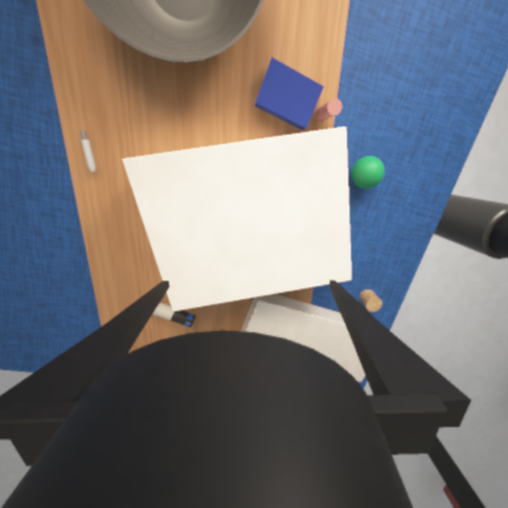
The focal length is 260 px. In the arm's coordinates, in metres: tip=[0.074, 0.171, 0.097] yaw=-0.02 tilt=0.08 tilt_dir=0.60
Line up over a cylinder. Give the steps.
Cylinder: at (328, 110)
Where the gripper would land: (248, 227)
Error right in the picture: about 0.093 m
Error up in the picture: about 0.129 m
Picture right, in the arm's axes = (cos(yaw), sin(yaw)) = (cos(-0.02), sin(-0.02)) = (1.000, -0.020)
Picture up, in the arm's axes = (-sin(yaw), cos(yaw)) = (0.020, 1.000)
Move = error right * picture right + error up * picture up = 0.093 * (1.000, -0.020) + 0.129 * (0.020, 1.000) = (0.096, 0.127) m
New position = tip + move = (0.074, 0.171) + (0.096, 0.127) = (0.170, 0.298) m
Length of the move = sqrt(0.096^2 + 0.127^2) = 0.159 m
Lined up to begin with (within 0.02 m)? 0.159 >= 0.02, so no
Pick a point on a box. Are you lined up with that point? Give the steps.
Box: at (246, 216)
Where the gripper would land: (248, 227)
Error right in the picture: about -0.002 m
Error up in the picture: about 0.013 m
Picture right, in the arm's axes = (cos(yaw), sin(yaw)) = (cos(-0.02), sin(-0.02)) = (1.000, -0.020)
Picture up, in the arm's axes = (-sin(yaw), cos(yaw)) = (0.020, 1.000)
Move = error right * picture right + error up * picture up = -0.002 * (1.000, -0.020) + 0.013 * (0.020, 1.000) = (-0.002, 0.013) m
New position = tip + move = (0.074, 0.171) + (-0.002, 0.013) = (0.072, 0.184) m
Length of the move = sqrt((-0.002)^2 + 0.013^2) = 0.013 m
Lined up (within 0.02 m)? 0.013 < 0.02, so yes
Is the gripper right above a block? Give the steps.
Block: at (289, 94)
Where the gripper would land: (248, 227)
Error right in the picture: about 0.051 m
Error up in the picture: about 0.149 m
Picture right, in the arm's axes = (cos(yaw), sin(yaw)) = (cos(-0.02), sin(-0.02)) = (1.000, -0.020)
Picture up, in the arm's axes = (-sin(yaw), cos(yaw)) = (0.020, 1.000)
Move = error right * picture right + error up * picture up = 0.051 * (1.000, -0.020) + 0.149 * (0.020, 1.000) = (0.054, 0.148) m
New position = tip + move = (0.074, 0.171) + (0.054, 0.148) = (0.128, 0.319) m
Length of the move = sqrt(0.054^2 + 0.148^2) = 0.158 m
Lined up (within 0.02 m)? 0.158 >= 0.02, so no
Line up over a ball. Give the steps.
Ball: at (368, 172)
Where the gripper would land: (248, 227)
Error right in the picture: about 0.158 m
Error up in the picture: about 0.061 m
Picture right, in the arm's axes = (cos(yaw), sin(yaw)) = (cos(-0.02), sin(-0.02)) = (1.000, -0.020)
Picture up, in the arm's axes = (-sin(yaw), cos(yaw)) = (0.020, 1.000)
Move = error right * picture right + error up * picture up = 0.158 * (1.000, -0.020) + 0.061 * (0.020, 1.000) = (0.159, 0.058) m
New position = tip + move = (0.074, 0.171) + (0.159, 0.058) = (0.233, 0.229) m
Length of the move = sqrt(0.159^2 + 0.058^2) = 0.169 m
Lined up to begin with (within 0.02 m)? 0.169 >= 0.02, so no
